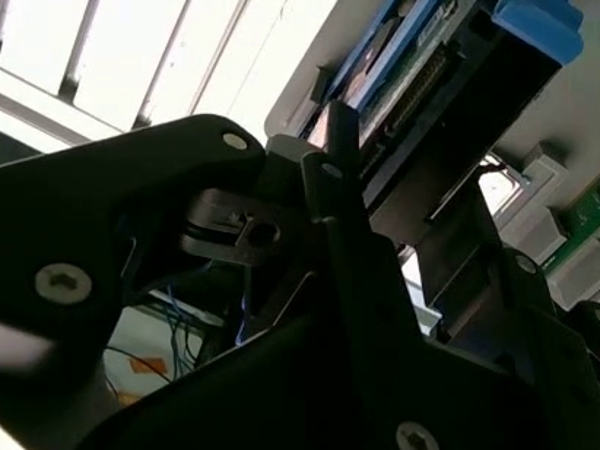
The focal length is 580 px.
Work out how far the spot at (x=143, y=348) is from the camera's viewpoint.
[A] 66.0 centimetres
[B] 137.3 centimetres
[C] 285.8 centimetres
B
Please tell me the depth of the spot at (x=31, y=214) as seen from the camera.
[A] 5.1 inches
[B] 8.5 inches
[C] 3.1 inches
C
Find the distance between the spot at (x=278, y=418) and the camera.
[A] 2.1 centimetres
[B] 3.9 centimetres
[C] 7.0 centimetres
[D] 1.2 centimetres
C
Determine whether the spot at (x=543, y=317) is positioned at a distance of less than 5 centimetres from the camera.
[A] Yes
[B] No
B
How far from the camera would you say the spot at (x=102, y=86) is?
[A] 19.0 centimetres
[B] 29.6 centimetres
B
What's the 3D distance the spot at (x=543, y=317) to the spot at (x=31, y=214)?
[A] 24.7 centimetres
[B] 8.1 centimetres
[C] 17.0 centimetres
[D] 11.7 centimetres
B
